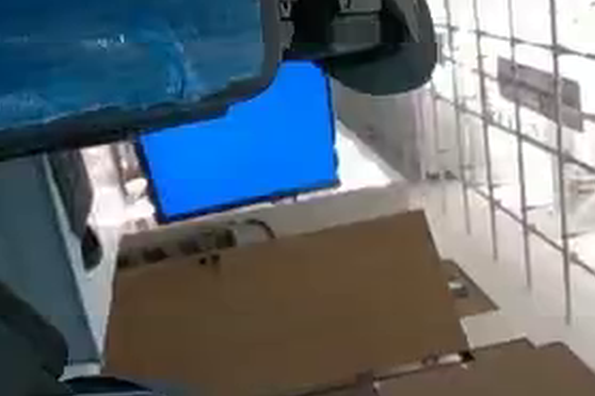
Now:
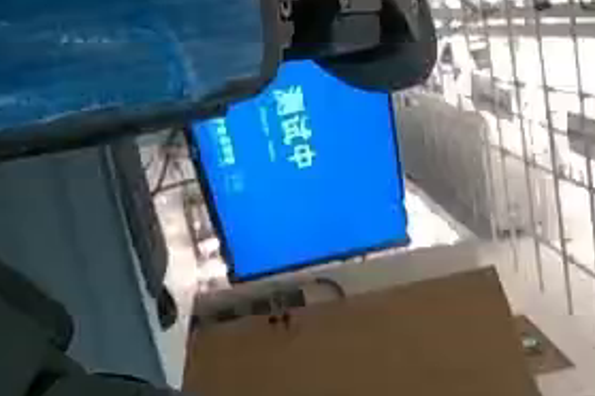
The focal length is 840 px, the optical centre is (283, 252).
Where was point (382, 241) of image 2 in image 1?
[313, 183]
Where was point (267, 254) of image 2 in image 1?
[196, 196]
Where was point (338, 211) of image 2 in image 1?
[268, 153]
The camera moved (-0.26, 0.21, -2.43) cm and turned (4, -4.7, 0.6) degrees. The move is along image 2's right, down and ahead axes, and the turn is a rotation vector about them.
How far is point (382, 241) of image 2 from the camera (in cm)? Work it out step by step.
Match in image 1: (313, 183)
Lens distortion: small
Corrected for the turn = (313, 183) rotated by (-4, 4.7, -0.6) degrees = (382, 241)
Disparity in x = 382 - 382 = 0 px, too small to triangulate
Depth by eye ≈ 151.0 cm
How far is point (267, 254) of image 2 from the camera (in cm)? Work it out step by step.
Match in image 1: (196, 196)
Lens distortion: small
Corrected for the turn = (196, 196) rotated by (-4, 4.7, -0.6) degrees = (265, 255)
Disparity in x = 265 - 267 = -2 px, too small to triangulate
Depth by eye ≈ 151.4 cm
